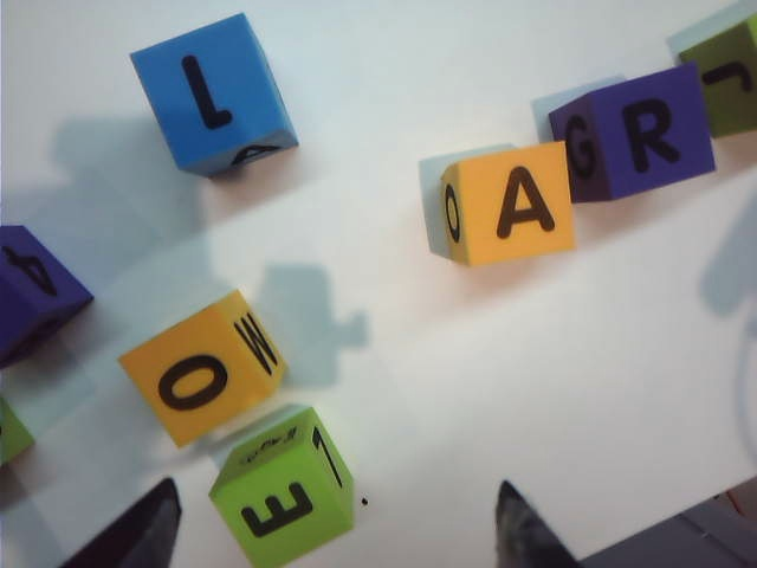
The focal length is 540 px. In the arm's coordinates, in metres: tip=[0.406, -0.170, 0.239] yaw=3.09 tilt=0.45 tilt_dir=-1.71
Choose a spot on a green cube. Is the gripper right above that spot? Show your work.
Green cube: pixel (17, 438)
Spot straight below the gripper: (357, 334)
Gap right in the image ≈ -0.176 m
Gap up in the image ≈ -0.056 m
Image right, in the arm's axes = (cos(yaw), sin(yaw)) = (cos(3.09), sin(3.09)) = (-0.999, 0.052)
Image up, in the arm's axes = (-sin(yaw), cos(yaw)) = (-0.052, -0.999)
Move = gap right × image right + gap up × image up = -0.176 × (-0.999, 0.052) + (-0.056) × (-0.052, -0.999) = (0.179, 0.047) m
Goal = tip + move = (0.406, -0.170) + (0.179, 0.047) = (0.585, -0.123) m
Distance to move = √(0.179² + 0.047²) = 0.185 m
Lined up (within 0.02 m)? 0.185 ≥ 0.02, so no
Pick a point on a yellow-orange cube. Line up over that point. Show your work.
Yellow-orange cube: pixel (214, 363)
Spot straight below the gripper: (357, 334)
Gap right in the image ≈ -0.063 m
Gap up in the image ≈ -0.007 m
Image right, in the arm's axes = (cos(yaw), sin(yaw)) = (cos(3.09), sin(3.09)) = (-0.999, 0.052)
Image up, in the arm's axes = (-sin(yaw), cos(yaw)) = (-0.052, -0.999)
Move = gap right × image right + gap up × image up = -0.063 × (-0.999, 0.052) + (-0.007) × (-0.052, -0.999) = (0.063, 0.004) m
Goal = tip + move = (0.406, -0.170) + (0.063, 0.004) = (0.469, -0.166) m
Distance to move = √(0.063² + 0.004²) = 0.063 m
Lined up to begin with (within 0.02 m)? 0.063 ≥ 0.02, so no
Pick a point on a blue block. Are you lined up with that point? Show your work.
Blue block: pixel (208, 83)
Spot straight below the gripper: (357, 334)
Gap right in the image ≈ -0.063 m
Gap up in the image ≈ 0.114 m
Image right, in the arm's axes = (cos(yaw), sin(yaw)) = (cos(3.09), sin(3.09)) = (-0.999, 0.052)
Image up, in the arm's axes = (-sin(yaw), cos(yaw)) = (-0.052, -0.999)
Move = gap right × image right + gap up × image up = -0.063 × (-0.999, 0.052) + 0.114 × (-0.052, -0.999) = (0.057, -0.117) m
Goal = tip + move = (0.406, -0.170) + (0.057, -0.117) = (0.463, -0.287) m
Distance to move = √(0.057² + (-0.117)²) = 0.130 m
Lined up (within 0.02 m)? 0.130 ≥ 0.02, so no
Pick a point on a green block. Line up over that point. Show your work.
Green block: pixel (282, 488)
Spot straight below the gripper: (357, 334)
Gap right in the image ≈ -0.033 m
Gap up in the image ≈ -0.066 m
Image right, in the arm's axes = (cos(yaw), sin(yaw)) = (cos(3.09), sin(3.09)) = (-0.999, 0.052)
Image up, in the arm's axes = (-sin(yaw), cos(yaw)) = (-0.052, -0.999)
Move = gap right × image right + gap up × image up = -0.033 × (-0.999, 0.052) + (-0.066) × (-0.052, -0.999) = (0.036, 0.064) m
Goal = tip + move = (0.406, -0.170) + (0.036, 0.064) = (0.442, -0.106) m
Distance to move = √(0.036² + 0.064²) = 0.073 m
Lined up to begin with (within 0.02 m)? 0.073 ≥ 0.02, so no
